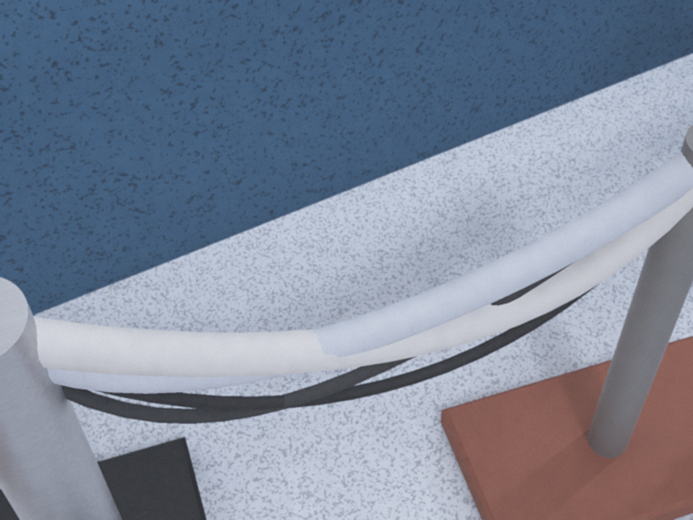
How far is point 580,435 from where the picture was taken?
46.1cm

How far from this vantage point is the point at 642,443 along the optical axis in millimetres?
458

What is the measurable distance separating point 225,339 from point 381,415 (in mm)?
184

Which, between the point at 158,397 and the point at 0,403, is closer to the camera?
the point at 0,403

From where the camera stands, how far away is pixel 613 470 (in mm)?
451

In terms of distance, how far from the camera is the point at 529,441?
460mm

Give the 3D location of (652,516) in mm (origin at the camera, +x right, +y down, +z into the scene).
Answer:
(125, 105, 440)

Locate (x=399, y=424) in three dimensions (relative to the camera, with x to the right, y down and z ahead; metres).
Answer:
(0.024, 0.074, 0.483)

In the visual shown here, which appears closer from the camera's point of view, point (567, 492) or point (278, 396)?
point (278, 396)

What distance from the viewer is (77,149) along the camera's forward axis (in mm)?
680

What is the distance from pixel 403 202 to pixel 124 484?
207 mm

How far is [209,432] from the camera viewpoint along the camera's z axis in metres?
0.482

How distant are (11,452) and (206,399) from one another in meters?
0.062

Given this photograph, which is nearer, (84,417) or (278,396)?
(278,396)

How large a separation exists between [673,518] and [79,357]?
10.85 inches

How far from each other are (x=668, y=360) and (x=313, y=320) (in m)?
0.165

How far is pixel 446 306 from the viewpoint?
1.087 feet

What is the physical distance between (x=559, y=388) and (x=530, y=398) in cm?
1.4

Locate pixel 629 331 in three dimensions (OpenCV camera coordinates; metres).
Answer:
(0.102, 0.026, 0.388)

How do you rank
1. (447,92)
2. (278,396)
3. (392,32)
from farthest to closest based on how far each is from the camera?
(447,92), (392,32), (278,396)

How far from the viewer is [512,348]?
50.7cm

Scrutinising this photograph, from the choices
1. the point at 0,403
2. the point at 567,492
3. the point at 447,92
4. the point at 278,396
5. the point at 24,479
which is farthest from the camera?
the point at 447,92

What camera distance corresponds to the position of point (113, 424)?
48.6 cm
